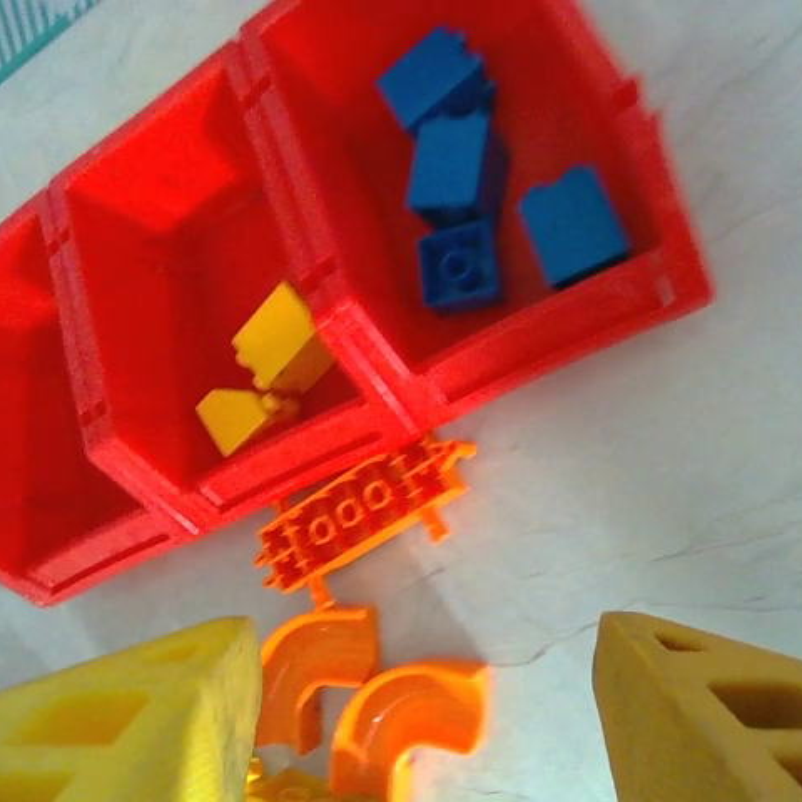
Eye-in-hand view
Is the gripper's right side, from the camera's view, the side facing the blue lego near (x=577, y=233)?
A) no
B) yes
B
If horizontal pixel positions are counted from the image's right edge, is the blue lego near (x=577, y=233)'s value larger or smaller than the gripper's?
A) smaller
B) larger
A
